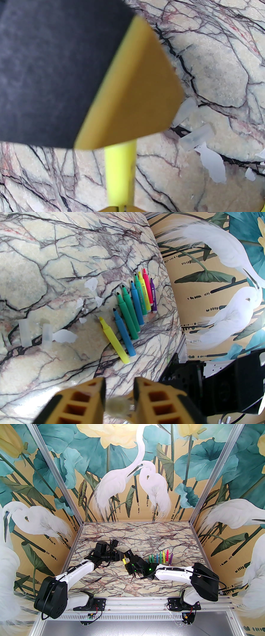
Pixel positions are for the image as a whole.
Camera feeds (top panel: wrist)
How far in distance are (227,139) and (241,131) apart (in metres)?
0.020

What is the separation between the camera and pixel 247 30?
25.6cm

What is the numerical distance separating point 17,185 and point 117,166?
0.698 ft

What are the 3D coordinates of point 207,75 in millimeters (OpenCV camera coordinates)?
(93, -38, 236)

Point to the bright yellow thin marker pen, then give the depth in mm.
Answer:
(120,171), 85 mm

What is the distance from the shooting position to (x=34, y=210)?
198mm

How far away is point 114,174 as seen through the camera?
8.6cm

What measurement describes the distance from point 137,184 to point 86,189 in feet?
0.183

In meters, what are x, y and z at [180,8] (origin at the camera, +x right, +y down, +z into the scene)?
(0.083, -0.164, 0.302)

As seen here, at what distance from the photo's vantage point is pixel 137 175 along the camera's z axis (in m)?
0.199

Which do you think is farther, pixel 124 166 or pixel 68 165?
pixel 68 165

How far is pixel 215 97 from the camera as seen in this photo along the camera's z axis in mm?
221

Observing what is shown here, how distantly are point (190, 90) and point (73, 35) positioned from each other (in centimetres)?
21.0

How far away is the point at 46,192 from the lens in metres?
0.207

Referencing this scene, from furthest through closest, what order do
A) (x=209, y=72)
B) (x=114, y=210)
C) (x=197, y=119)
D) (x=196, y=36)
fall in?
1. (x=196, y=36)
2. (x=209, y=72)
3. (x=197, y=119)
4. (x=114, y=210)

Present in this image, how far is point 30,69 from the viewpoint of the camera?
0.036 meters

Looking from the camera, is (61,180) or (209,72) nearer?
(61,180)

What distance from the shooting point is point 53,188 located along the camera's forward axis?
0.683ft
